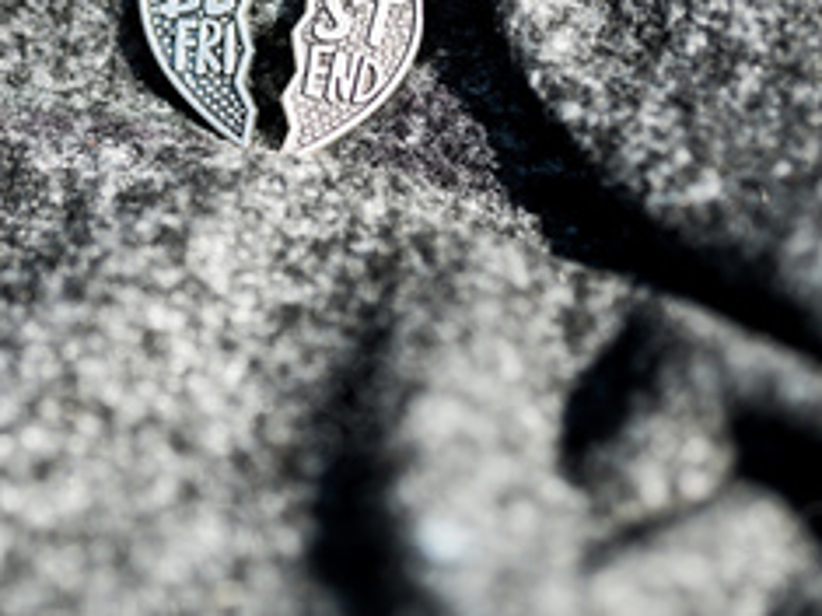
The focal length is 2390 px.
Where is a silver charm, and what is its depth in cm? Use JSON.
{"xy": [201, 19], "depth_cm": 24.5}
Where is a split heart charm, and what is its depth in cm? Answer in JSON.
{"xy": [323, 36], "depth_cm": 24.2}
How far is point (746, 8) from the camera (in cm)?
22.5
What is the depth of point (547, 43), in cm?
22.9
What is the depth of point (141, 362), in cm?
21.2
